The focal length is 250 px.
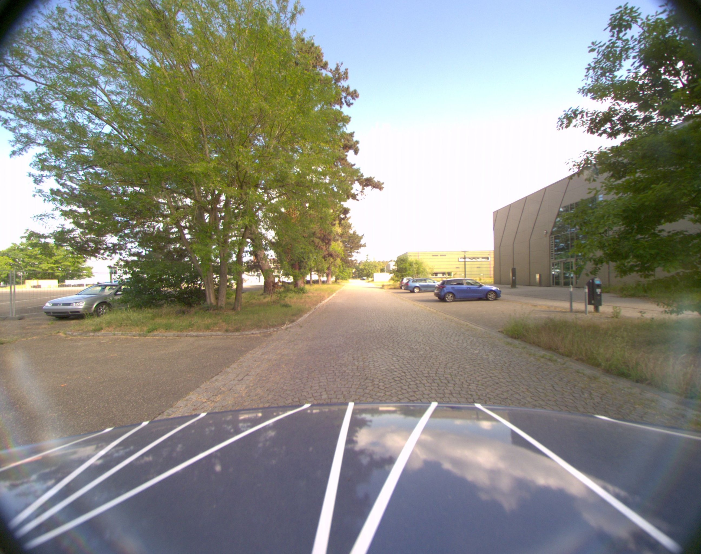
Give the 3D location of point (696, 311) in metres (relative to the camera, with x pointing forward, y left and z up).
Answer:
(4.53, -6.36, -0.58)

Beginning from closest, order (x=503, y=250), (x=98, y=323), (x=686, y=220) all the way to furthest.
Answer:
1. (x=686, y=220)
2. (x=98, y=323)
3. (x=503, y=250)

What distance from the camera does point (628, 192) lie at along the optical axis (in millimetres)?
4788

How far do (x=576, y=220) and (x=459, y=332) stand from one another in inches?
159

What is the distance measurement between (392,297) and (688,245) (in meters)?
16.8

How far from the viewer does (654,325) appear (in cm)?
687

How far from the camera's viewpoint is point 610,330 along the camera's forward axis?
22.1 ft

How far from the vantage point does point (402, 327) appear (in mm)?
8185

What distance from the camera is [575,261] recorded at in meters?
4.59

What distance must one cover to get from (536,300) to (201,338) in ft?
57.3

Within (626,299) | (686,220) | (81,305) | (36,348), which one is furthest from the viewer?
(626,299)

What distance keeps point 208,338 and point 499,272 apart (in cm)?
3465

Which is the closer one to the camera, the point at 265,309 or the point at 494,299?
the point at 265,309

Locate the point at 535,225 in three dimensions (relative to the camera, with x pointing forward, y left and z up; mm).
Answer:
(25822, -19297, 5669)

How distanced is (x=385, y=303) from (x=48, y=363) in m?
13.2

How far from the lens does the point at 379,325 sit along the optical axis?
28.1 feet

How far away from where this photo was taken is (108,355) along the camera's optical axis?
18.8 feet

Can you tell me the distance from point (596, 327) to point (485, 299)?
8.18 meters

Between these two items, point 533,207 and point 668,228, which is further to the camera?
point 533,207

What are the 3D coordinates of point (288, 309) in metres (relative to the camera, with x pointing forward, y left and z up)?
(11.15, 2.85, -1.36)

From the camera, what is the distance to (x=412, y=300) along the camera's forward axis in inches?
708

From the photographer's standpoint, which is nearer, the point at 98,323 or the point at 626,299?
the point at 98,323

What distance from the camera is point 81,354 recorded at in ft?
19.1
